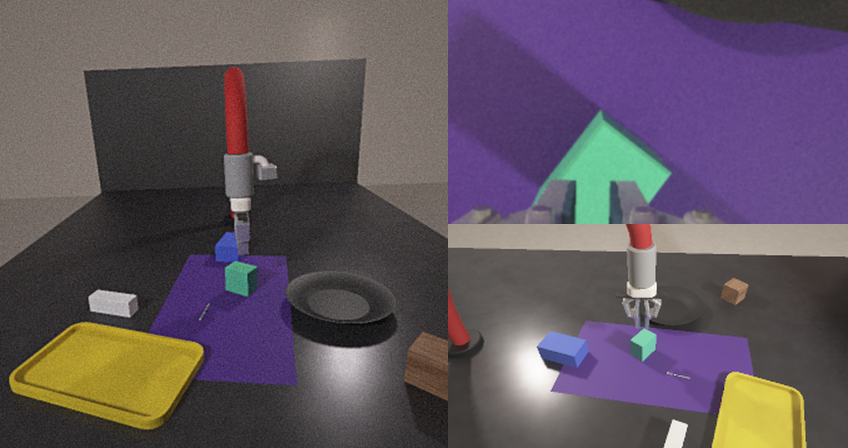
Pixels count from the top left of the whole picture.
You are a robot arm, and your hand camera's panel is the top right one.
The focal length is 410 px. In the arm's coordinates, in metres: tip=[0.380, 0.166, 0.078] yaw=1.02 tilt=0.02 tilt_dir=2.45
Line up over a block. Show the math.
Block: pixel (595, 175)
Where the gripper would land: (593, 186)
Error right in the image ≈ 0.001 m
Error up in the image ≈ 0.004 m
Image right, in the arm's axes = (cos(yaw), sin(yaw)) = (cos(1.02), sin(1.02)) = (0.523, 0.852)
Image up, in the arm's axes = (-sin(yaw), cos(yaw)) = (-0.852, 0.523)
Move = error right * image right + error up * image up = 0.001 * (0.523, 0.852) + 0.004 * (-0.852, 0.523) = (-0.003, 0.003) m
Goal = tip + move = (0.380, 0.166) + (-0.003, 0.003) = (0.377, 0.169) m
Length of the move = sqrt((-0.003)^2 + 0.003^2) = 0.004 m
Lined up to begin with (within 0.02 m)? 0.004 < 0.02, so yes
